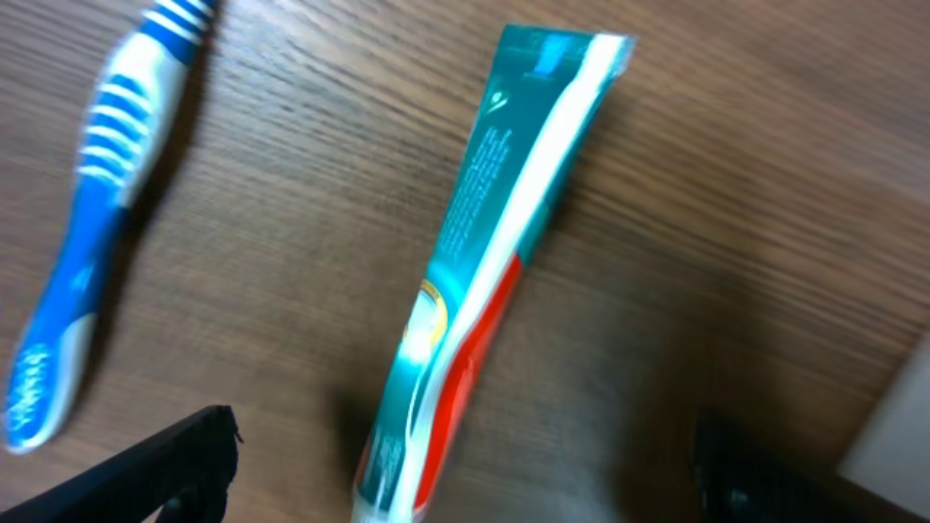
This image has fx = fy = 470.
Operator: How far laterally do the gripper fingers have to travel to be aligned with the toothpaste?
Robot: Right: 0.8 inches.
Operator: Before grasping the toothbrush, what lateral and vertical alignment move is needed?
Robot: Left: 2.6 inches; up: 2.5 inches.
Operator: Would a 2 inches advance of the TCP along its approach vector fall short of the toothbrush?
Robot: No.
Operator: How far ahead of your fingertips is the toothpaste, counting only the way the gripper faces?
Robot: Roughly 1.3 inches.
